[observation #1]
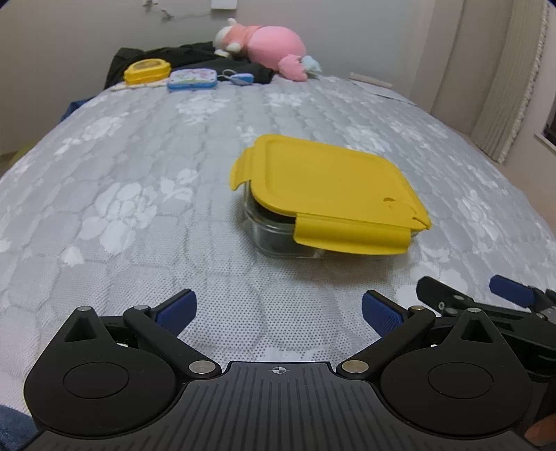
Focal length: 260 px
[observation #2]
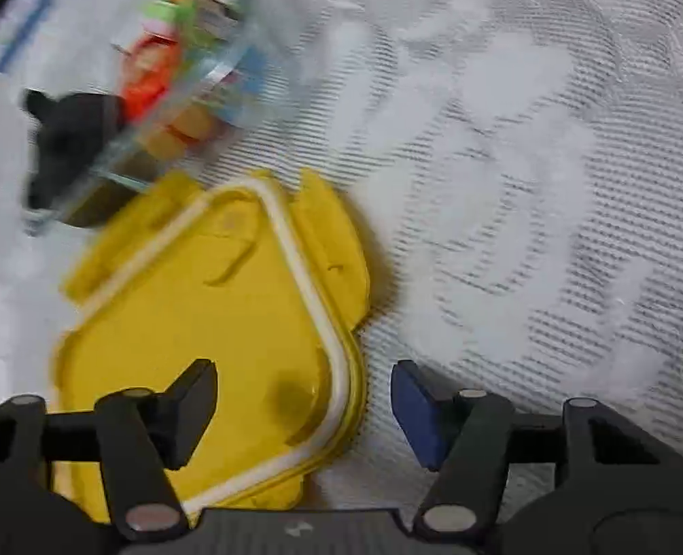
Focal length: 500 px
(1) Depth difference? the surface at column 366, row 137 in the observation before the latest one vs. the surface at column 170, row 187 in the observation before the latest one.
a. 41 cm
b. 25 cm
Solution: b. 25 cm
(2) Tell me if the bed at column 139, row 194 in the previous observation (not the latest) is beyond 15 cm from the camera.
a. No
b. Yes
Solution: b. Yes
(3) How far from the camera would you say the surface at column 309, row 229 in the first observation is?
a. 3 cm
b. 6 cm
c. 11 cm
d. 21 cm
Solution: d. 21 cm
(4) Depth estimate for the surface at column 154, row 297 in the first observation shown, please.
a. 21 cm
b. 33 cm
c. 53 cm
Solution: a. 21 cm
